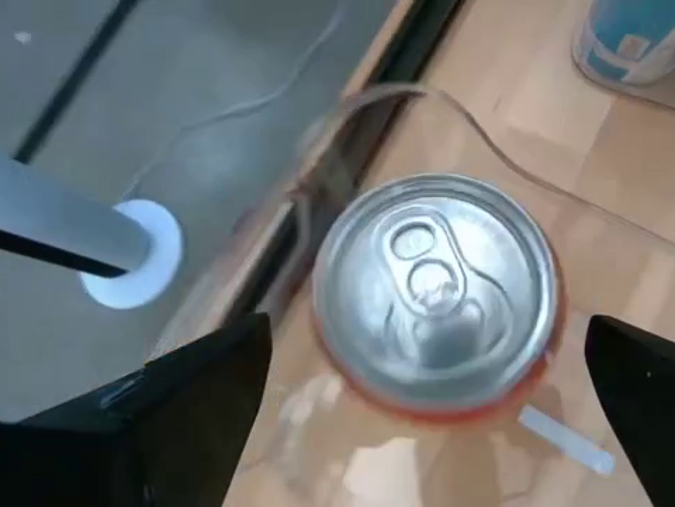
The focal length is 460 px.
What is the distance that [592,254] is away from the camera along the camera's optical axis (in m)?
0.213

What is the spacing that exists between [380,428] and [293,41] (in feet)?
3.488

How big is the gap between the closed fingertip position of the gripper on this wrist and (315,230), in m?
0.136

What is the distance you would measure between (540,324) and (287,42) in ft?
3.735

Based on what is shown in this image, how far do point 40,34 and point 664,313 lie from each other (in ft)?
5.030

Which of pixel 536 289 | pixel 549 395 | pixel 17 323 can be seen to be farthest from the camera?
pixel 17 323

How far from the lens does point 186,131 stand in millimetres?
1095

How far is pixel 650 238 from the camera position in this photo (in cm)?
20.9

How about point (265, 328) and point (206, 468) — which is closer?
point (206, 468)

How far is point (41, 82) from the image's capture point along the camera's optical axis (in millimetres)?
1220

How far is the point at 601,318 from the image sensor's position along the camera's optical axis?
9.6 centimetres

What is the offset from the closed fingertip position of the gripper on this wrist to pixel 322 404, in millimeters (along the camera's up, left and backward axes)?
(-54, 25, -116)

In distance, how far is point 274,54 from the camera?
1097 mm

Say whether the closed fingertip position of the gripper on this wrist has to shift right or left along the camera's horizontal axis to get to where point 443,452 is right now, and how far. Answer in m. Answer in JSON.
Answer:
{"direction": "right", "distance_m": 0.031}

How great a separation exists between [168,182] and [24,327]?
1.455 feet

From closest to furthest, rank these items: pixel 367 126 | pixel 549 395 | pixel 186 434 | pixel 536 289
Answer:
1. pixel 186 434
2. pixel 536 289
3. pixel 549 395
4. pixel 367 126

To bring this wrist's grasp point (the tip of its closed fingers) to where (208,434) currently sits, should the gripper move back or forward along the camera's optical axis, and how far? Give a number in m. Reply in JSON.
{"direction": "back", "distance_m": 0.029}

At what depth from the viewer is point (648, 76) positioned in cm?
21.2

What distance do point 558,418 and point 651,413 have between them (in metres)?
0.140

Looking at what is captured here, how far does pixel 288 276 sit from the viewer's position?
9.37 inches

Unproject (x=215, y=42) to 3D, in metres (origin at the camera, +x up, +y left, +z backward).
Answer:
(0.512, 0.294, -1.136)

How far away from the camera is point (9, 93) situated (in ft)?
4.045

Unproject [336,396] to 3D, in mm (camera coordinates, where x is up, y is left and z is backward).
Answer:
(-70, 0, -224)

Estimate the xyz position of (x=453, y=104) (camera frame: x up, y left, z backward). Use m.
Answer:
(0.082, -0.065, -0.248)

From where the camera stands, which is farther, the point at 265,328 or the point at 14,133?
the point at 14,133

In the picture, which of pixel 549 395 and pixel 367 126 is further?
pixel 367 126

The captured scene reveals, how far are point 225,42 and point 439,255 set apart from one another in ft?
3.888
